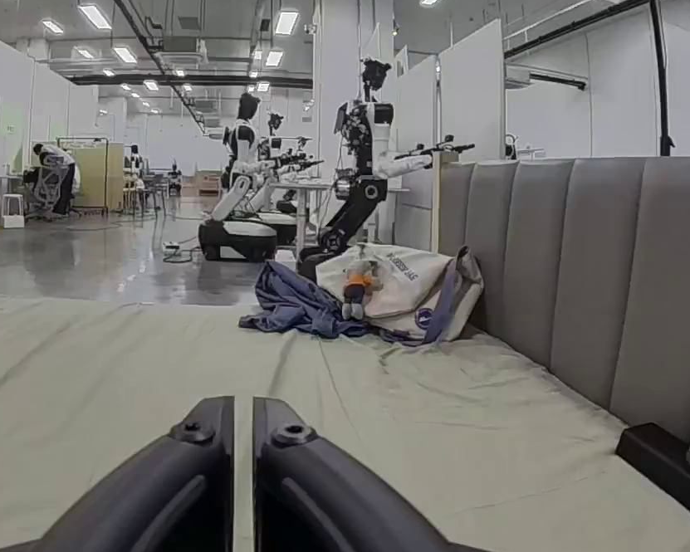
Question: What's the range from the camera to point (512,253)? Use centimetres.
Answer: 86.6 cm

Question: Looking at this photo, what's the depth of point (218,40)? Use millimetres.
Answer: 7570 mm

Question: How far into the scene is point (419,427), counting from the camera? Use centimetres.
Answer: 59.7 cm

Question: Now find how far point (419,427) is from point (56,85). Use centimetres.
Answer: 841.6 cm

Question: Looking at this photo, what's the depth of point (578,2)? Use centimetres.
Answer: 703.3 cm

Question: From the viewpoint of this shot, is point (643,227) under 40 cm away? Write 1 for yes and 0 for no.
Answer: 0

